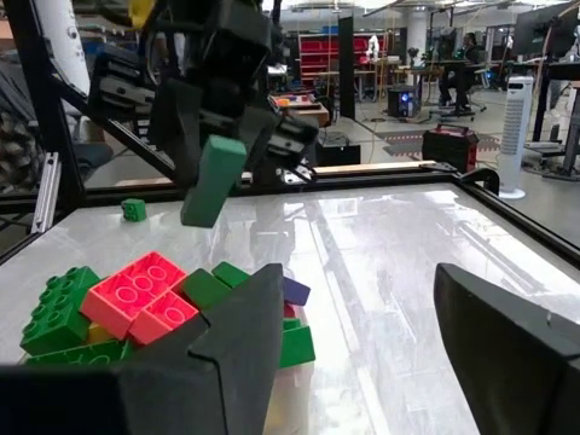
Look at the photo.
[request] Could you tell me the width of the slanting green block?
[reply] About 2.4 centimeters.
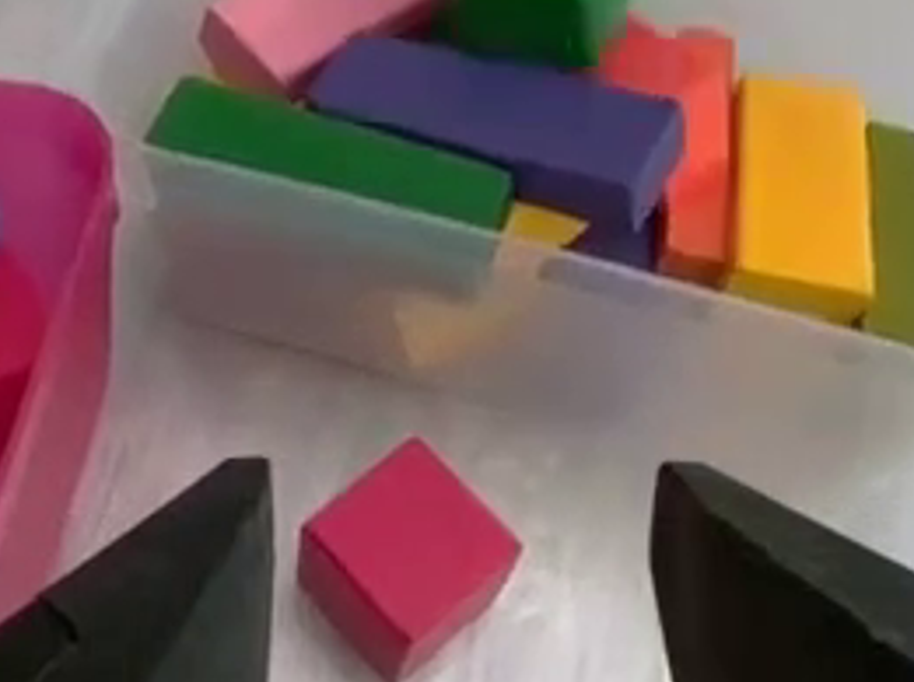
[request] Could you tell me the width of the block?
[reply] About 3.8 centimeters.
